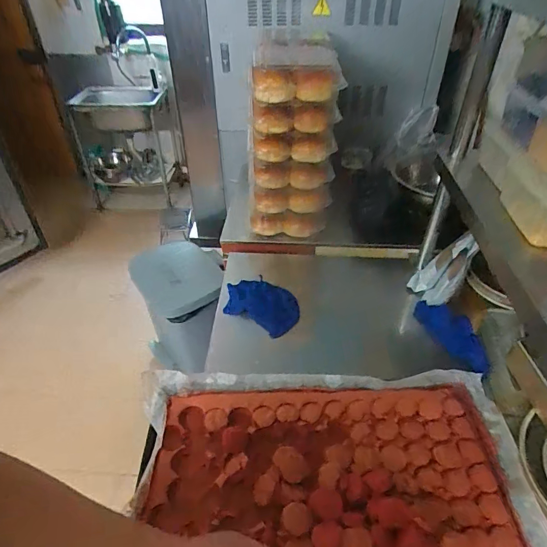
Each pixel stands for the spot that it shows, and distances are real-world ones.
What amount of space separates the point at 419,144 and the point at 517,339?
2.670ft

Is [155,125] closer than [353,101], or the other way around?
[353,101]

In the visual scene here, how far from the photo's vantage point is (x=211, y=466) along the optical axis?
669 millimetres

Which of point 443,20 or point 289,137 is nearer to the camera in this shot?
point 289,137

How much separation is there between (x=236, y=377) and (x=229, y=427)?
0.305ft

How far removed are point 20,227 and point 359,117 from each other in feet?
5.49

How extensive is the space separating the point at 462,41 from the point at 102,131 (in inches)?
78.51

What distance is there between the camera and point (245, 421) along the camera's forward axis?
719 mm

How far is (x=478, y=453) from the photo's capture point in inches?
26.35

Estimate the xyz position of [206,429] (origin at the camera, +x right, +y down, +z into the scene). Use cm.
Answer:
(-11.8, 27.7, 71.7)

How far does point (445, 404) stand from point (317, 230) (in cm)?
56.6

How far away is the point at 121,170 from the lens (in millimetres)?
2467

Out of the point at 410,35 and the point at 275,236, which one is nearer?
the point at 275,236

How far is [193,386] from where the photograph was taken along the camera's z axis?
0.76m

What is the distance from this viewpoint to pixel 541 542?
1.885ft

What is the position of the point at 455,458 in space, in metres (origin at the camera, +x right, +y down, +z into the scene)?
(0.299, 0.305, 0.667)

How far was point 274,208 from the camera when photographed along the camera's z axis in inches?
43.20

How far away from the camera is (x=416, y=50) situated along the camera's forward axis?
4.193ft

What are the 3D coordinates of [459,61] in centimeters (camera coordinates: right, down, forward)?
(60.1, -68.3, 130.7)

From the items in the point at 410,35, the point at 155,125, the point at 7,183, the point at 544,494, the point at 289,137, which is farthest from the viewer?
the point at 155,125

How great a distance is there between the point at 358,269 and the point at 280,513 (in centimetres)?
70.2

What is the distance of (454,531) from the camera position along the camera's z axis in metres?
0.59

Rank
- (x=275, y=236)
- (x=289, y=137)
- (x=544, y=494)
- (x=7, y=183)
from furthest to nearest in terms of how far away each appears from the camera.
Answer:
(x=7, y=183) → (x=275, y=236) → (x=289, y=137) → (x=544, y=494)
